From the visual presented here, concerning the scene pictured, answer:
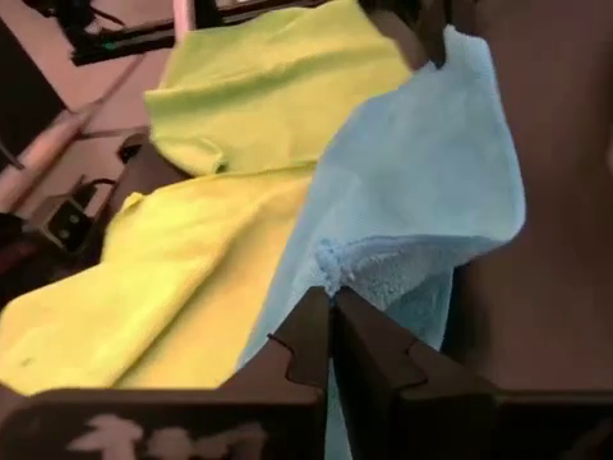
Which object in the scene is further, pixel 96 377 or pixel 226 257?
pixel 226 257

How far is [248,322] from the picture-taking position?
279 mm

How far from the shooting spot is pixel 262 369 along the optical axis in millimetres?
63

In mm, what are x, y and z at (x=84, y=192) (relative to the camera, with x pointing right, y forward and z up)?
(-220, 398, 37)

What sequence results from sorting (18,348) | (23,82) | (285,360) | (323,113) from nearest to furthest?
(285,360)
(18,348)
(323,113)
(23,82)

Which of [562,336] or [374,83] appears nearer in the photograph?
[562,336]

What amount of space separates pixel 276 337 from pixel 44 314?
31.5 centimetres

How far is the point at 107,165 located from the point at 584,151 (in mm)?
2099

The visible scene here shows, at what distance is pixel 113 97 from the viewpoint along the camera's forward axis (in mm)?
2526

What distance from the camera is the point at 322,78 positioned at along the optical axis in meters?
0.467

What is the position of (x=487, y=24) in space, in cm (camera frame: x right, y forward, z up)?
(20.1, 46.8, 22.9)

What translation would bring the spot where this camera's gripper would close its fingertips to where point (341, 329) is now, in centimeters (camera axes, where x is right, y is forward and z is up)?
(0.2, -2.2, -0.2)

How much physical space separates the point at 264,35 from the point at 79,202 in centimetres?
33.8

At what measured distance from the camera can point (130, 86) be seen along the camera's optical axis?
2.563 m

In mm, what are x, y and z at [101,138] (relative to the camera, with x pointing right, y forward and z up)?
(-1128, 2212, 502)

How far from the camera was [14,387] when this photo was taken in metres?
0.282

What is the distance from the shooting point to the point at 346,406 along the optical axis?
87mm

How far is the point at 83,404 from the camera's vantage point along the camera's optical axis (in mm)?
34

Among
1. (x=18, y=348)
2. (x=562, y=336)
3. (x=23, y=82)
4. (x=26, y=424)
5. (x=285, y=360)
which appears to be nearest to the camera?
(x=26, y=424)

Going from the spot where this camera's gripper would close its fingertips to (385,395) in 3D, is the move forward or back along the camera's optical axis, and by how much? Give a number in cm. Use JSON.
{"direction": "back", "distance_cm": 4.6}

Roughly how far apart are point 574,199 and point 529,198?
0.027m

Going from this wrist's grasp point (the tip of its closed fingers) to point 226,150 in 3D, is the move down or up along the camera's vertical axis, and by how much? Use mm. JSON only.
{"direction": "up", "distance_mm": 99}

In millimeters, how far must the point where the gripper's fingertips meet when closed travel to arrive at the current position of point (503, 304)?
188

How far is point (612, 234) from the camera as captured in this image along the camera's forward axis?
27.0cm

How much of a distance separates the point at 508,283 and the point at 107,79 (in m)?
3.031

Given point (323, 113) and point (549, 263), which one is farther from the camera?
point (323, 113)

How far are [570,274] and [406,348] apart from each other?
0.238 m
